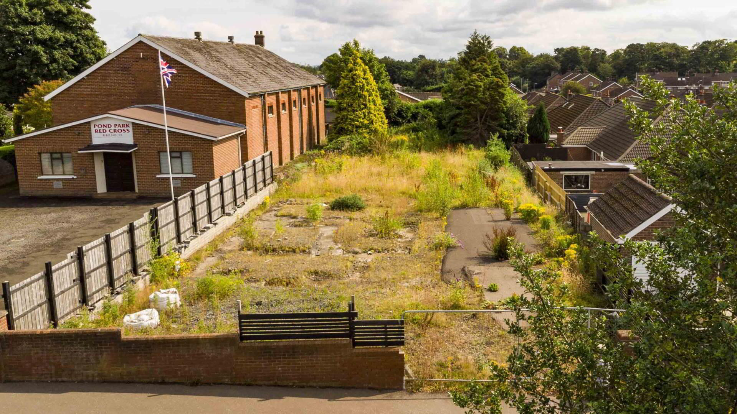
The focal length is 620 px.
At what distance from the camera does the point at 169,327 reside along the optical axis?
12742 mm

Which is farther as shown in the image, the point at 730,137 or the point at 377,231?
the point at 377,231

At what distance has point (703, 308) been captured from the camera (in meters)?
4.98

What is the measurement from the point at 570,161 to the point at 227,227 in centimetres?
2211

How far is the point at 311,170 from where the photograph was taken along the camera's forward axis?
3316 cm

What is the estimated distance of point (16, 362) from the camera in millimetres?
10625

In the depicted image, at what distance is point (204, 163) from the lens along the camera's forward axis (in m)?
25.7

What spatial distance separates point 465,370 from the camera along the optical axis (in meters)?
11.1

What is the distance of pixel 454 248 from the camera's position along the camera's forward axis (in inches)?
764

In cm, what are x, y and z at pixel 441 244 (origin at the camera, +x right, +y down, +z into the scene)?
(227, 117, 1942)

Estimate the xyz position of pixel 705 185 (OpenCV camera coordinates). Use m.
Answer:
(2.69, -0.17, 4.98)

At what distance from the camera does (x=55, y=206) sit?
955 inches

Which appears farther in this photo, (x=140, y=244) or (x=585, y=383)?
(x=140, y=244)

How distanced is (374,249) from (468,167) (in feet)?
51.3

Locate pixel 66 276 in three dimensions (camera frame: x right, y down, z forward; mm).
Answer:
(-5944, 1366, 12289)

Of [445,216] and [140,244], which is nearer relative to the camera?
[140,244]

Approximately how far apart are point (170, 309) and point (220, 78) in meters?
18.1

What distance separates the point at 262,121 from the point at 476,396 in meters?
28.1

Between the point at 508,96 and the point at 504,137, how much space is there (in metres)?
2.84

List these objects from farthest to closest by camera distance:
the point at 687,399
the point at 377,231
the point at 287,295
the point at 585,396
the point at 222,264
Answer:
the point at 377,231 → the point at 222,264 → the point at 287,295 → the point at 585,396 → the point at 687,399

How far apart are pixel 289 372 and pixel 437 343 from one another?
3.02m

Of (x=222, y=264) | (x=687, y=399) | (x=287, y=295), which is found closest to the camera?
(x=687, y=399)

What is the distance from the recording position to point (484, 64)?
138ft
